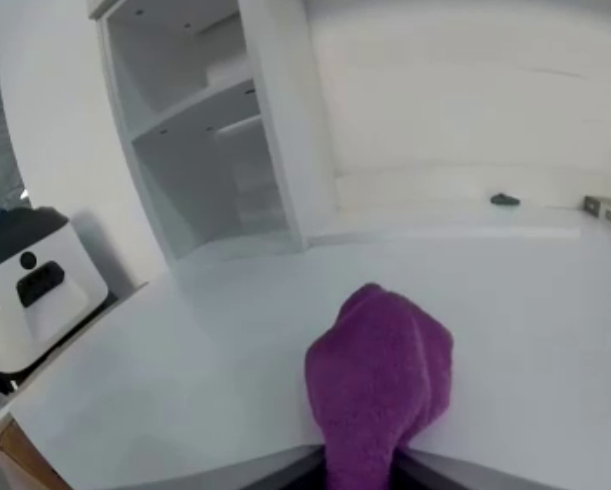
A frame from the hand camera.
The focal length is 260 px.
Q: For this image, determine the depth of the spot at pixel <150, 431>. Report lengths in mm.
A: Its depth is about 144mm.
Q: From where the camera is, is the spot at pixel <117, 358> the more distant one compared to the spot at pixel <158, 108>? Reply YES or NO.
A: NO
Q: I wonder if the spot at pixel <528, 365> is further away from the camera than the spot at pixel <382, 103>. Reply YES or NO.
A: NO
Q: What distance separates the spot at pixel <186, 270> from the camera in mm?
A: About 468mm from the camera.
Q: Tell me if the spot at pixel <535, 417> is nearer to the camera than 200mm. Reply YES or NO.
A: YES
